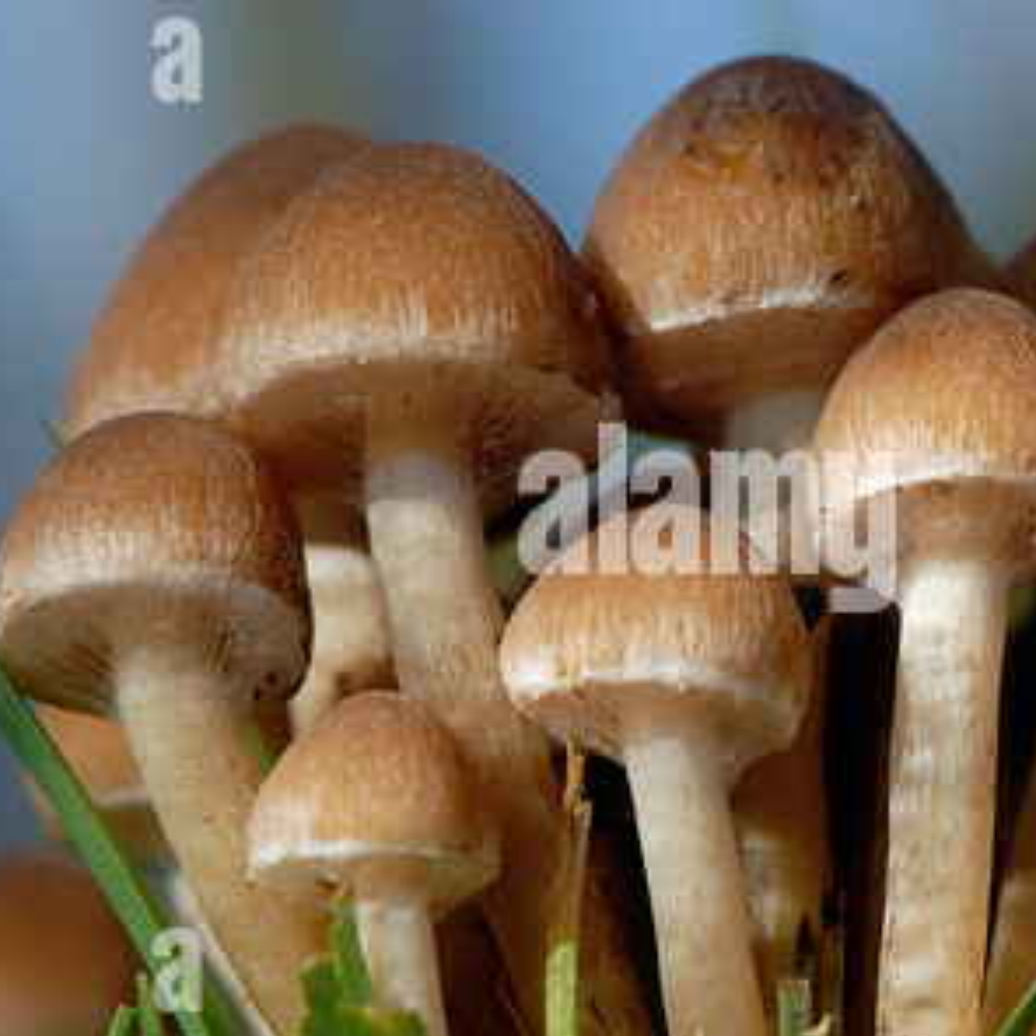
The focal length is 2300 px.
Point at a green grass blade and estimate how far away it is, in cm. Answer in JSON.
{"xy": [1034, 1002], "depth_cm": 14.1}
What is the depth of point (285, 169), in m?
0.195
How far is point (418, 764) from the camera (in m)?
0.145
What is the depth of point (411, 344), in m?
0.151
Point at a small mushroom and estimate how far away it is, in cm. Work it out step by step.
Location: (764, 351)
Endpoints: (764, 57), (771, 988)
Apparent size = sqrt((771 - 764)**2 + (988 - 57)**2) = 931 px
Physical size ~ 6.8 cm
Depth = focal length * physical size / apparent size = 2300 * 6.8 / 931 = 16.8 cm
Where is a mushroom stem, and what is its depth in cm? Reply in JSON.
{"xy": [484, 719], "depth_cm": 16.2}
